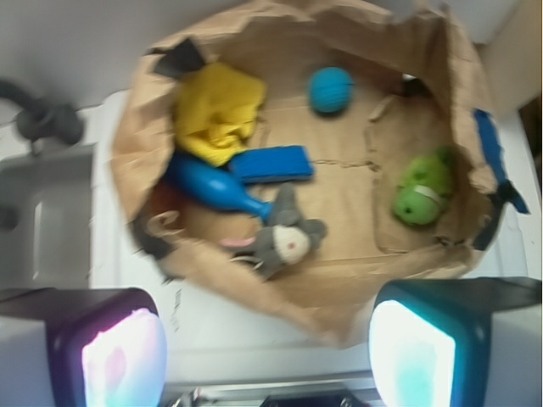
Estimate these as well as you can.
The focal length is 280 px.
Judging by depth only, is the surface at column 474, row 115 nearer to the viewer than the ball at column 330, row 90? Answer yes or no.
yes
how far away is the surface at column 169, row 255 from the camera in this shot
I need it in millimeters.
143 millimeters
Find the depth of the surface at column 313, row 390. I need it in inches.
9.1 inches
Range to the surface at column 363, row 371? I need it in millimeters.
231 millimeters
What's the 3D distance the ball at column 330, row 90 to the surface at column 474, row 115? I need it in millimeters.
117 millimeters
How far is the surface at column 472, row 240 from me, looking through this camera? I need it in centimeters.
12.8 centimeters
